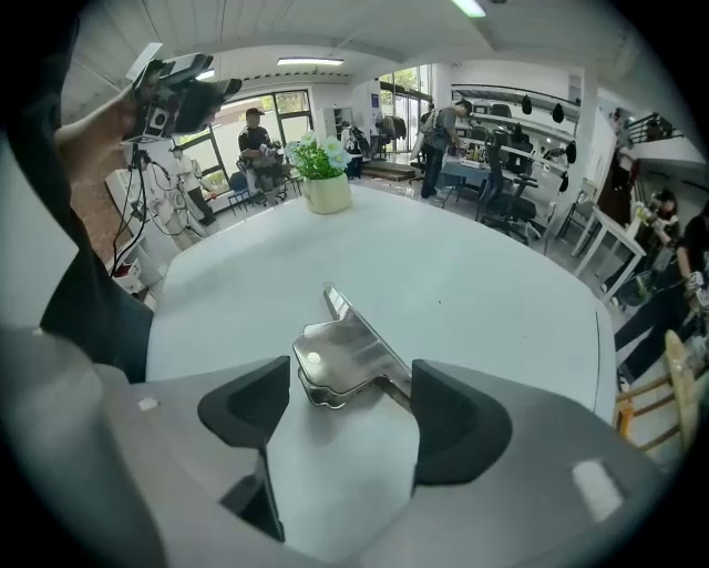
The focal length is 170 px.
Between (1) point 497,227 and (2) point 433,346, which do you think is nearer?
(2) point 433,346

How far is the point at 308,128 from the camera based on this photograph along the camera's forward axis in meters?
3.751

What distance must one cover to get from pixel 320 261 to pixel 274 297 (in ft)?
0.285

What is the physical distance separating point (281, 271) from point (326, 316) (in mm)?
114

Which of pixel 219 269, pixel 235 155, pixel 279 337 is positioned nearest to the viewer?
pixel 279 337

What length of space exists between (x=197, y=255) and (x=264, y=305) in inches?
11.91

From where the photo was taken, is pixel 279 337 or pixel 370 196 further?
pixel 370 196

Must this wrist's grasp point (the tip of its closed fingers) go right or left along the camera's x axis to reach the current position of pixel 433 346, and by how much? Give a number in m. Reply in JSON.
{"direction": "right", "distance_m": 0.086}

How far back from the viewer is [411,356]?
0.140 metres

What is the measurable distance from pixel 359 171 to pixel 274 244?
4804 millimetres

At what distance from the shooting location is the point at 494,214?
1.792m

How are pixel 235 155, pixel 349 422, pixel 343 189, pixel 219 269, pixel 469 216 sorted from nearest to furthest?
pixel 349 422 → pixel 219 269 → pixel 343 189 → pixel 469 216 → pixel 235 155

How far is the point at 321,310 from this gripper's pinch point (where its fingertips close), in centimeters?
8.8

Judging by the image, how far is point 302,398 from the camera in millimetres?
122

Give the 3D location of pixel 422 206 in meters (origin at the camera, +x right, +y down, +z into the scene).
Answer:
(0.171, -0.171, 0.363)

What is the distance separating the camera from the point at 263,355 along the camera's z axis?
0.153 metres

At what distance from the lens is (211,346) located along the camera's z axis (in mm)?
160

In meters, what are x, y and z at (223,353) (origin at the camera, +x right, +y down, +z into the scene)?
(-0.144, 0.084, 0.154)

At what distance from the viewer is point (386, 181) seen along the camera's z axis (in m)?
3.460

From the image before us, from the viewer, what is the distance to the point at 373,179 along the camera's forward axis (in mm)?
3706

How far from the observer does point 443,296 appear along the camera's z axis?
18.3cm

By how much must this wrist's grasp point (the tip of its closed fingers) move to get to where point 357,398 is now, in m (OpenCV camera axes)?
(0.012, 0.045, 0.013)

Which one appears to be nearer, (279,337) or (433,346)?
(433,346)

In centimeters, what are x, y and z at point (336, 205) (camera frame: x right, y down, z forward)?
(-3.2, -16.4, 35.8)

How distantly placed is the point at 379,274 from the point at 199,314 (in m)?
0.268

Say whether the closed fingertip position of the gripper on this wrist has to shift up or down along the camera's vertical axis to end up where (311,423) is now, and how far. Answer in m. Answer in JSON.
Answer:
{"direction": "down", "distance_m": 0.062}

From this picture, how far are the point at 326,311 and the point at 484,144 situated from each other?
3160 mm
